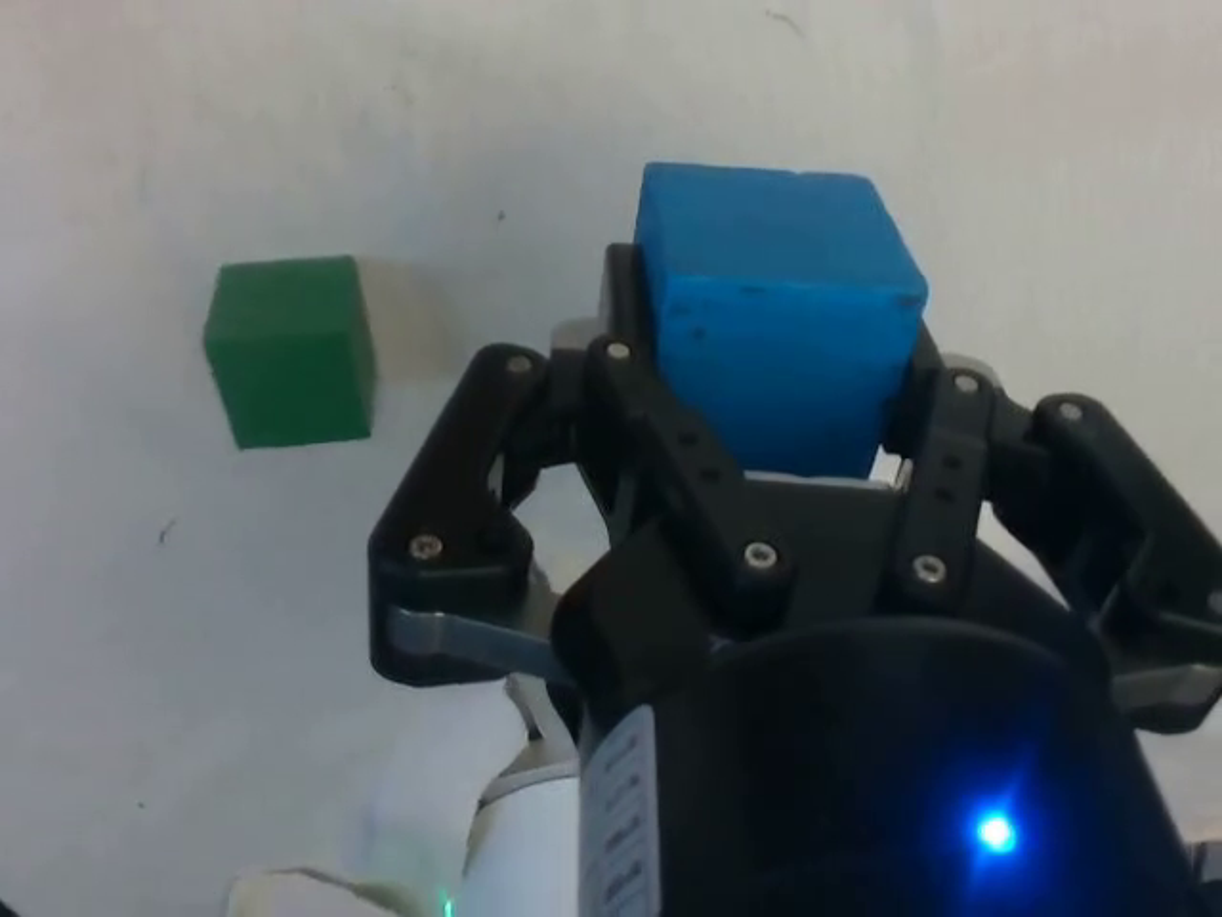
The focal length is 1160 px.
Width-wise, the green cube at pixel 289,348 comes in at 5.9 cm.
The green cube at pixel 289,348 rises 5.0 cm from the work surface.
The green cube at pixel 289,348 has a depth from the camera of 40.1 cm.
